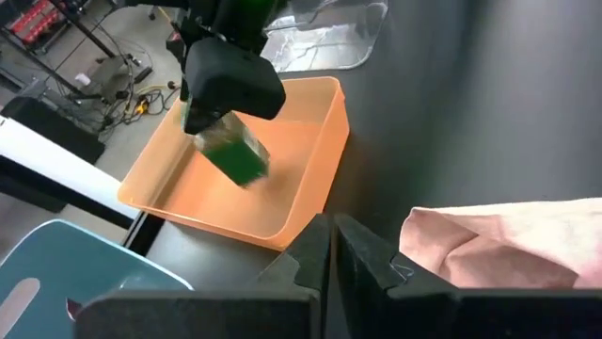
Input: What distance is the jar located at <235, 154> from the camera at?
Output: 30.8 cm
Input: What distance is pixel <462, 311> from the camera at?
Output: 3.5 cm
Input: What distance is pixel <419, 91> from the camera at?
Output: 35.7 cm
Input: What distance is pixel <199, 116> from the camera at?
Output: 25.7 cm
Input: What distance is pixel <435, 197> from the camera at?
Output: 28.4 cm
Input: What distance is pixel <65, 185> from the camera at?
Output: 110.7 cm
